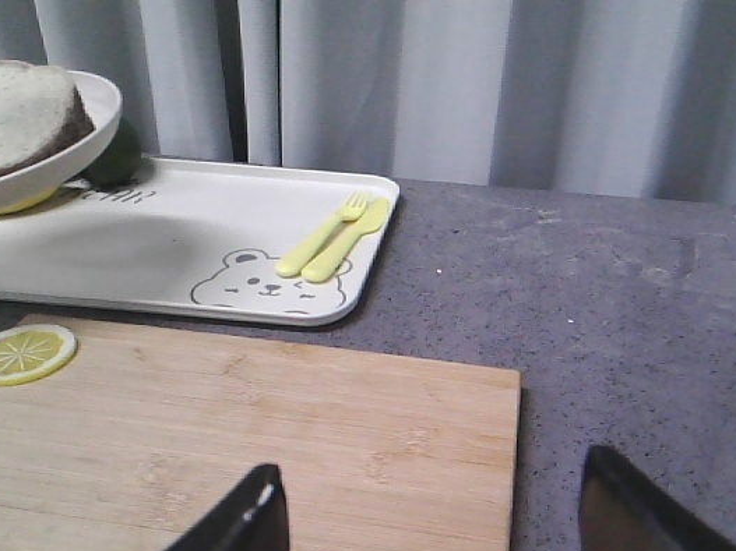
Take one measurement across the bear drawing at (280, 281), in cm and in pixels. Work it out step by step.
True span ≈ 10.1 cm
Opposite edges: (213, 275), (341, 288)
Span in pixels = √((341 − 213)² + (288 − 275)²) = 129 px
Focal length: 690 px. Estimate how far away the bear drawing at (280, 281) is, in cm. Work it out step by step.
Depth = focal length × true span / span in pixels = 690 × 10.1 / 129 = 54.0 cm
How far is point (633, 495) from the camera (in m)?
0.09
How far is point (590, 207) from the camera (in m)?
0.67
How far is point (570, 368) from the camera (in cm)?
45.3
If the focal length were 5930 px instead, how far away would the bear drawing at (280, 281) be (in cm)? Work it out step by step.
Depth = focal length × true span / span in pixels = 5930 × 10.1 / 129 = 464.3 cm
